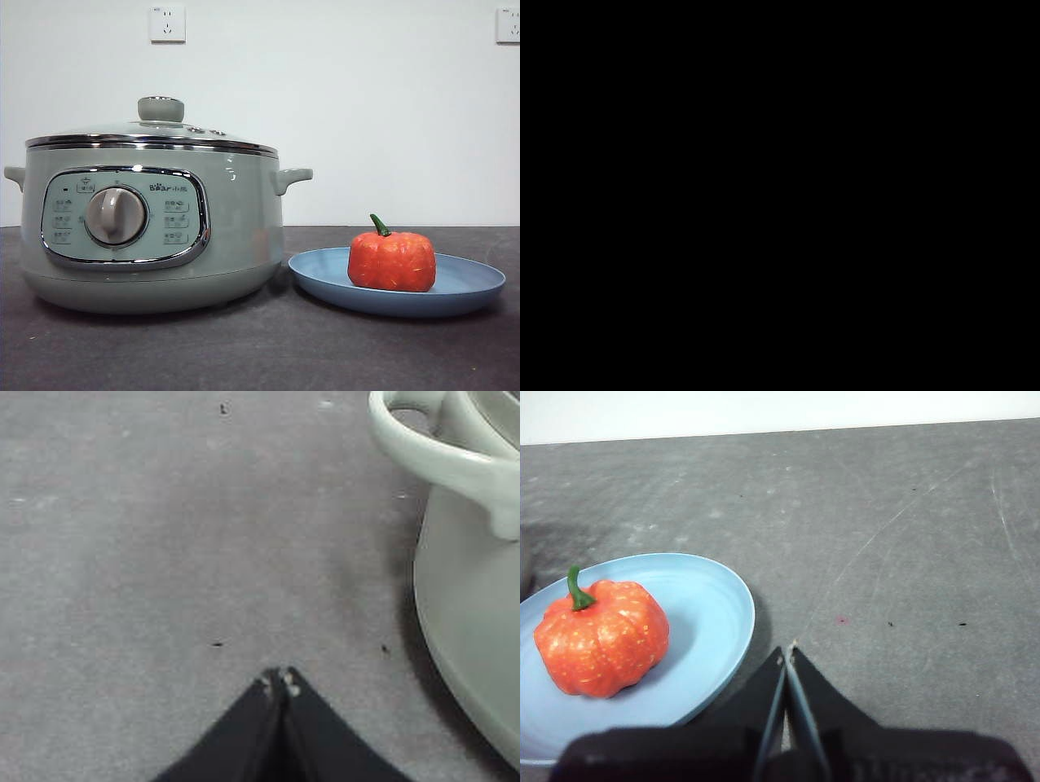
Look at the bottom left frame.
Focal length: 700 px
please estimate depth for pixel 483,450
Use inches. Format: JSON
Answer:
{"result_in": 8.2}
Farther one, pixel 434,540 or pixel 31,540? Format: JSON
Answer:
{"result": "pixel 31,540"}
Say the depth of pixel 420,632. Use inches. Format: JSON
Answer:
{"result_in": 12.6}
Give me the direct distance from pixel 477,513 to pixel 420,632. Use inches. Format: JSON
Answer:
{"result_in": 4.4}
